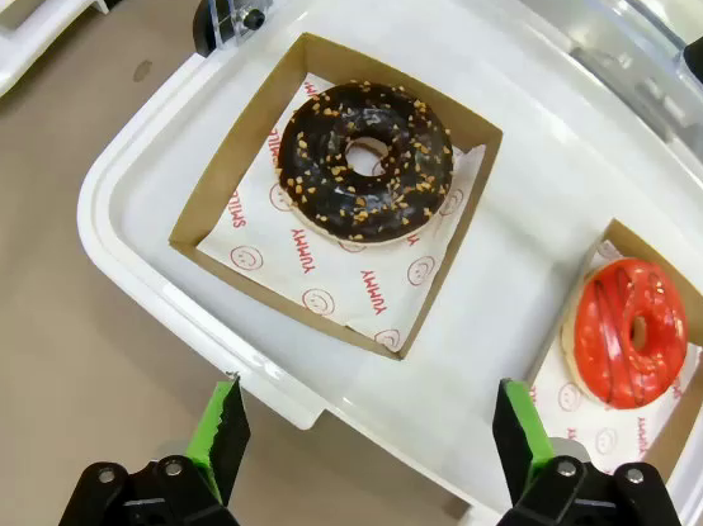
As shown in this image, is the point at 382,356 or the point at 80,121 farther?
the point at 80,121

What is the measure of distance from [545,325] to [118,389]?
0.252m

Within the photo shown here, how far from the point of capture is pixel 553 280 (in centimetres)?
26.3

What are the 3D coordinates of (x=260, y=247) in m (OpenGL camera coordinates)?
(-0.049, 0.008, -0.245)

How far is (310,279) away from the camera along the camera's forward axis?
0.805ft

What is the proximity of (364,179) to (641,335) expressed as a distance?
0.192m

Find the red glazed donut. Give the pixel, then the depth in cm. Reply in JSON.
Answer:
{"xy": [627, 332], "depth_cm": 22.4}

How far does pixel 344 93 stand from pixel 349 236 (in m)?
0.079

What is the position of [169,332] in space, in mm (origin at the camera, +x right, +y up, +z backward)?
(-101, -39, -239)

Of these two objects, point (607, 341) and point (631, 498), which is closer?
point (631, 498)

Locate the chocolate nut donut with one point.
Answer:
(363, 160)

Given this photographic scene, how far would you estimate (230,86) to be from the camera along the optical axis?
25.5 centimetres

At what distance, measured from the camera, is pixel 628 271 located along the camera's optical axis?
232 millimetres

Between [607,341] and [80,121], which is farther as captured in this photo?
[80,121]

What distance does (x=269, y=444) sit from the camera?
23.5cm

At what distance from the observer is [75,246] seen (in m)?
0.239

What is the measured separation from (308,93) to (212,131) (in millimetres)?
62

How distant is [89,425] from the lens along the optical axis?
224 mm

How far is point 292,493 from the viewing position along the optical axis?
232 millimetres
